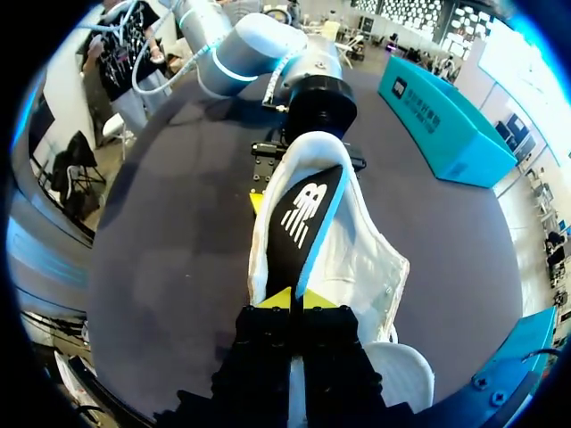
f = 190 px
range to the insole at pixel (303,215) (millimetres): 121
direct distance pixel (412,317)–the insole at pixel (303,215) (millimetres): 199
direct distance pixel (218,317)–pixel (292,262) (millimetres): 126
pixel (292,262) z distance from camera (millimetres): 111
